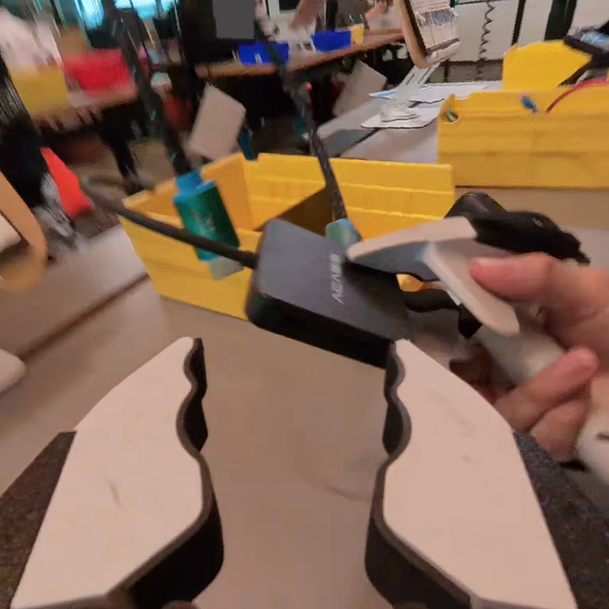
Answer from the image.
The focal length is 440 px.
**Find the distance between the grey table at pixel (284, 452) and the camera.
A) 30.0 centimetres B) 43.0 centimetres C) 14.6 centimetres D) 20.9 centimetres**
A)

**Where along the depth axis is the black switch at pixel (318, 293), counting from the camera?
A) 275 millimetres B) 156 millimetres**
B)

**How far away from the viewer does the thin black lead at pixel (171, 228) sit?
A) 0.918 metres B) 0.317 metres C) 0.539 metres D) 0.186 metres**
D)

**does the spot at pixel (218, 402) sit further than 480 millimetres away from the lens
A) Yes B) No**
B)

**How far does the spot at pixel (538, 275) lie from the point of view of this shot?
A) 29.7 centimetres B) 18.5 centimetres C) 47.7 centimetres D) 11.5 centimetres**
B)

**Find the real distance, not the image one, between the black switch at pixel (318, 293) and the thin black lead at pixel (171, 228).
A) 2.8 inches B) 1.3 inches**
A)

